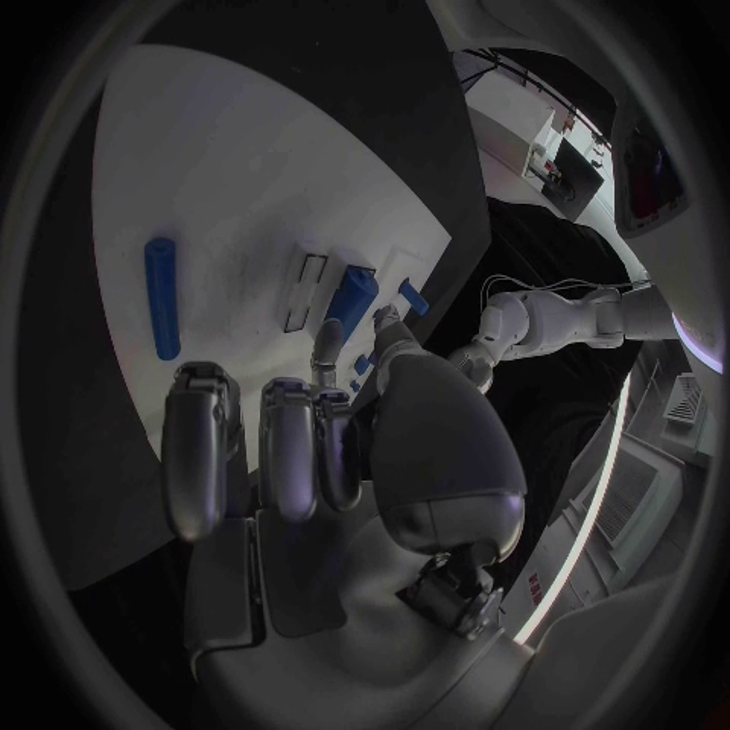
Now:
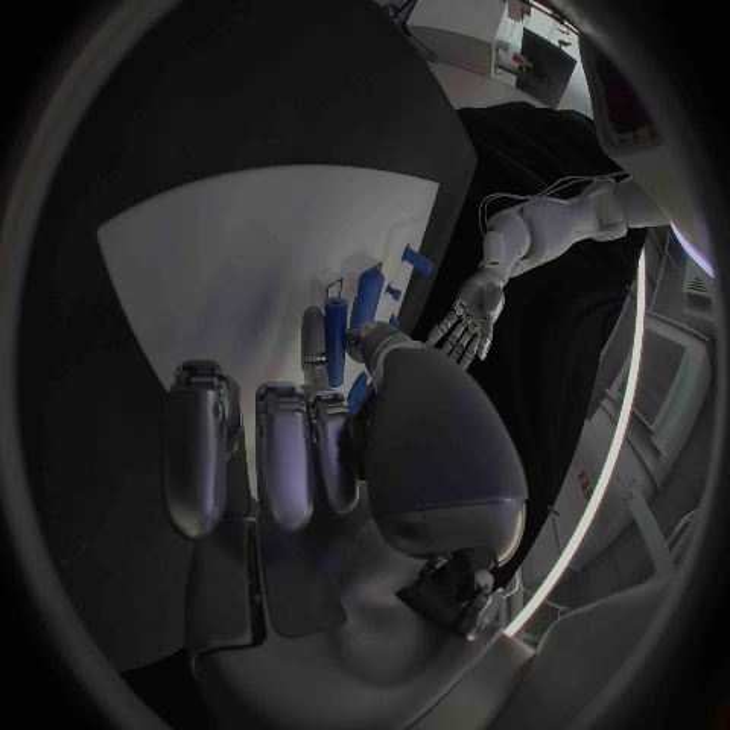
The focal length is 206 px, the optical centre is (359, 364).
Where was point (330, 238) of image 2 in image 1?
[329, 209]
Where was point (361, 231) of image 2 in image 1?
[363, 227]
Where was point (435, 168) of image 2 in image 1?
[452, 220]
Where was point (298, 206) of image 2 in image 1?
[306, 148]
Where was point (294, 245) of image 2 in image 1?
[288, 188]
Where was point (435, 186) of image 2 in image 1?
[447, 238]
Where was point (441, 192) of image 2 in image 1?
[452, 248]
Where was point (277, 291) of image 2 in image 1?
[254, 227]
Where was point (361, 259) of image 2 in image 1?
[355, 255]
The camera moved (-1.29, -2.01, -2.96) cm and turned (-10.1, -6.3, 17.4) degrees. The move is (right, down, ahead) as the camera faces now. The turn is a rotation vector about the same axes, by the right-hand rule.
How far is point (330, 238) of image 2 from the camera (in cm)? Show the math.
Match in image 1: (329, 209)
Lens distortion: too large to triangulate
Depth by eye ≈ 13.6 cm
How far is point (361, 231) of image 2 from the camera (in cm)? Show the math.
Match in image 1: (363, 227)
Lens distortion: too large to triangulate
Depth by eye ≈ 16.3 cm
